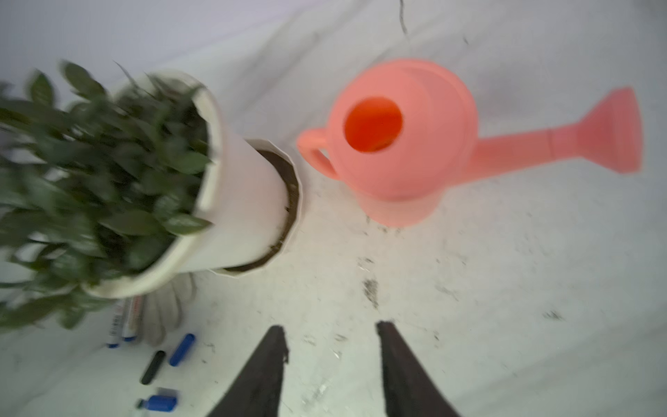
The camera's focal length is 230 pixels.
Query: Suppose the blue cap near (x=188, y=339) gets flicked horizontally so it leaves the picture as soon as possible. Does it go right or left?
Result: Left
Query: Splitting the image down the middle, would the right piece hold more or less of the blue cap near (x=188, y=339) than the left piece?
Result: Less
